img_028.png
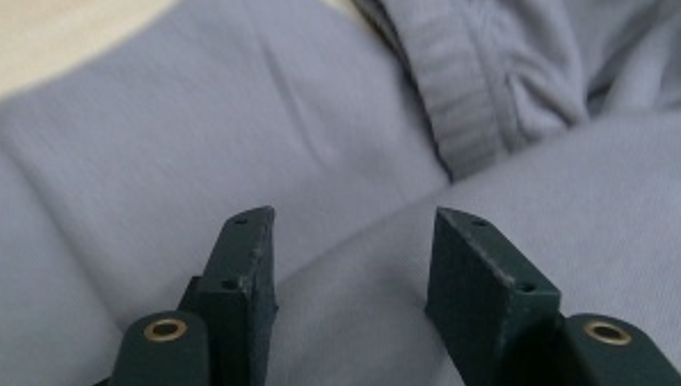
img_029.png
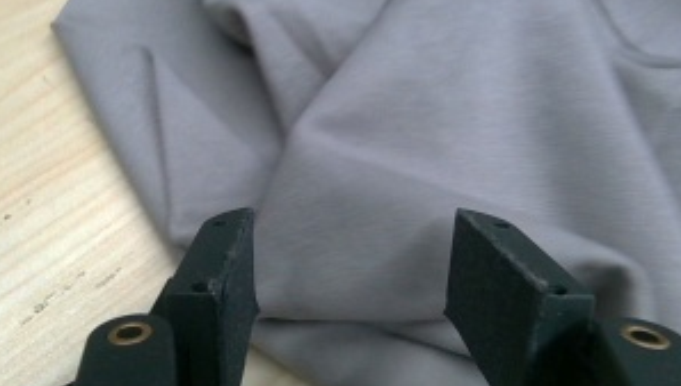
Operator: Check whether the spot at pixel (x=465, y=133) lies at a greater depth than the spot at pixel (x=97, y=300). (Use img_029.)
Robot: yes
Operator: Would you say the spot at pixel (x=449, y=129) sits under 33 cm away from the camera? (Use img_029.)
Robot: yes
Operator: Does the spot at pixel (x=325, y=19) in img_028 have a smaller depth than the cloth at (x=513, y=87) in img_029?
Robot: no
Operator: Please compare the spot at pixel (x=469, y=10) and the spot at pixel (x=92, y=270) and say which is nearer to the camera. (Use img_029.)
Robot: the spot at pixel (x=92, y=270)
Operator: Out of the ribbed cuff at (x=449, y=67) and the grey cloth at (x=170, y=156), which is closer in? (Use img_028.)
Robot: the grey cloth
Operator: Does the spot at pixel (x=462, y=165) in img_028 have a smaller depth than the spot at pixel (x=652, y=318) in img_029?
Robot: no
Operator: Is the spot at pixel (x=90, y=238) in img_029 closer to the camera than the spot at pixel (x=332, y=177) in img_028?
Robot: yes
